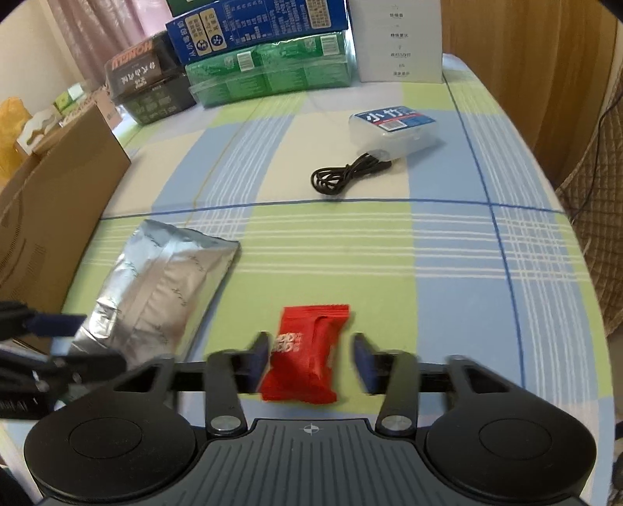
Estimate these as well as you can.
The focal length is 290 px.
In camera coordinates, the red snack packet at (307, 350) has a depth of 5.2 inches.
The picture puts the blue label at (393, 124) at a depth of 9.2 inches.
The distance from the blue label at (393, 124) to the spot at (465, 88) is 9.5 inches.
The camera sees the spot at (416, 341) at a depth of 6.9 inches.
